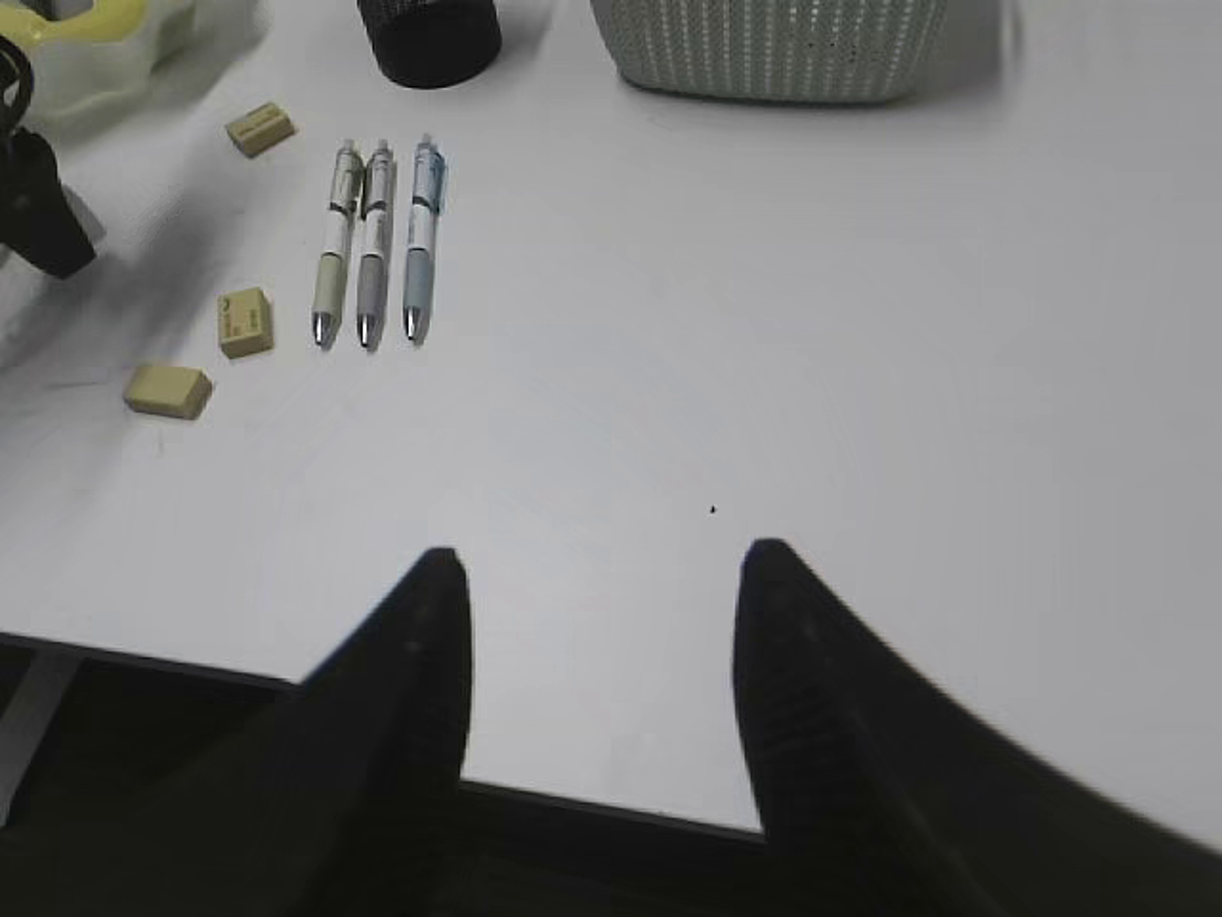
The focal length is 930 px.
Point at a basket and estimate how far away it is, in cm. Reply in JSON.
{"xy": [860, 52], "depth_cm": 46.5}
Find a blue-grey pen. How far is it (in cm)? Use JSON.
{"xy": [430, 167], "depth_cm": 49.7}
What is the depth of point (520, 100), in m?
0.53
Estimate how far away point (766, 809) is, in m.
0.11
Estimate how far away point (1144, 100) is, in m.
0.48
